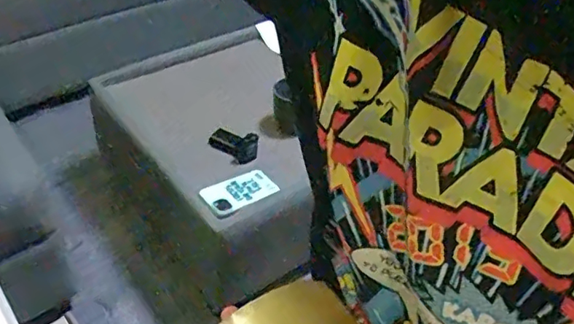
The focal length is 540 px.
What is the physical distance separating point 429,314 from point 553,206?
0.303ft

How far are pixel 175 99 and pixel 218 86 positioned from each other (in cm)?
12.7

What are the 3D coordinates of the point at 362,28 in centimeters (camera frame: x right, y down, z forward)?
(4.2, -7.4, 29.8)

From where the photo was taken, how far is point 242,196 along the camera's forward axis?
1006 mm

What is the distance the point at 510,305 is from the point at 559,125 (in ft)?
0.323

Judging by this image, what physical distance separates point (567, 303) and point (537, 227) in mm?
36

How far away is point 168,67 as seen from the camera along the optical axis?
1.355m

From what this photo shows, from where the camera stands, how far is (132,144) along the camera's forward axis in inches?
52.38

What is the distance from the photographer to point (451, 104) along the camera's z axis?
261 mm

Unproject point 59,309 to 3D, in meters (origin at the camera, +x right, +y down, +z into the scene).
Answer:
(-0.488, 0.315, 1.147)

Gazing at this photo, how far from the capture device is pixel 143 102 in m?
1.323

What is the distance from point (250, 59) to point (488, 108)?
1.272 m

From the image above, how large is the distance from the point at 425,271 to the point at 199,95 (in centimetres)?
119.9

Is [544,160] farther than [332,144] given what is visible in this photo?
No

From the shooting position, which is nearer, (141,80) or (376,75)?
(376,75)

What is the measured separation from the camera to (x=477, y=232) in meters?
0.276

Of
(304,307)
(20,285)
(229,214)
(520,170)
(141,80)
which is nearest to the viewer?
(520,170)

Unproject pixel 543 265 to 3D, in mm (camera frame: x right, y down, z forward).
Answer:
(121, 49, 253)

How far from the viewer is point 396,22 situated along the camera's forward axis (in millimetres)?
272

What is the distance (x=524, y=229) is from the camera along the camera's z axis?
262 millimetres

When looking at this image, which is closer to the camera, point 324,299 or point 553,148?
point 553,148

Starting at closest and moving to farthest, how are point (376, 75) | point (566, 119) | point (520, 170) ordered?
1. point (566, 119)
2. point (520, 170)
3. point (376, 75)

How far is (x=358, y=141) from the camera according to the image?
0.303 meters
